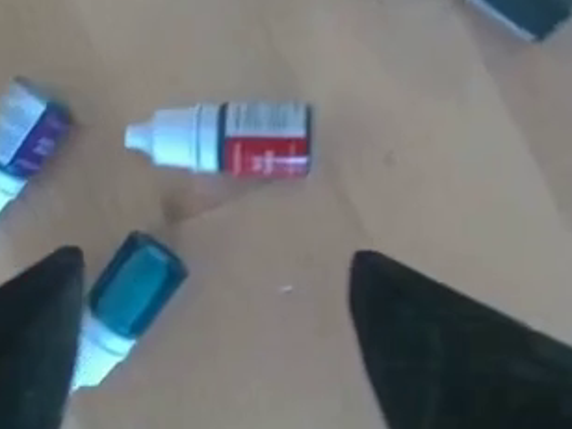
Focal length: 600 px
depth of pixel (463, 416)	8cm
depth of pixel (262, 409)	17cm
depth of pixel (251, 134)	15cm
